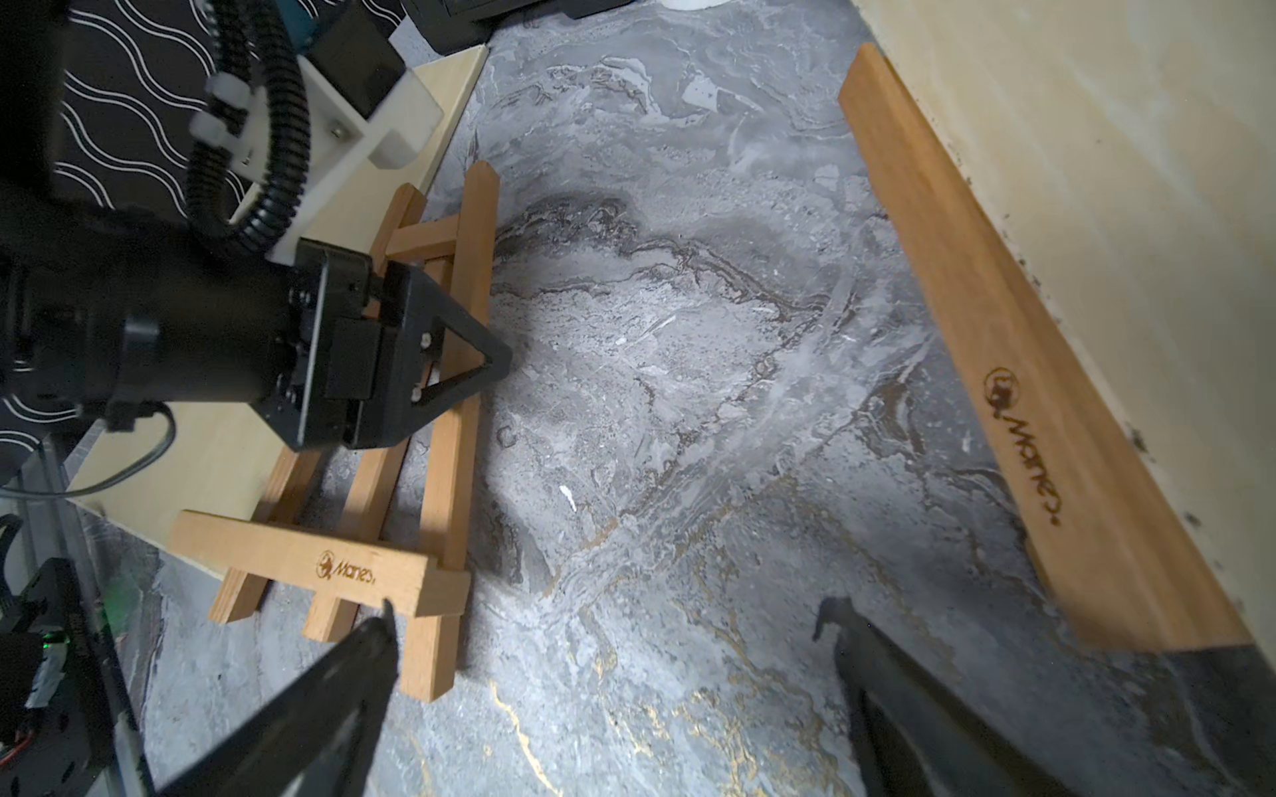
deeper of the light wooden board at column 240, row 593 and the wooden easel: The light wooden board.
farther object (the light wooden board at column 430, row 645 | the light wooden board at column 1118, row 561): The light wooden board at column 430, row 645.
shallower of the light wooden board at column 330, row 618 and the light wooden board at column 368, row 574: The light wooden board at column 368, row 574.
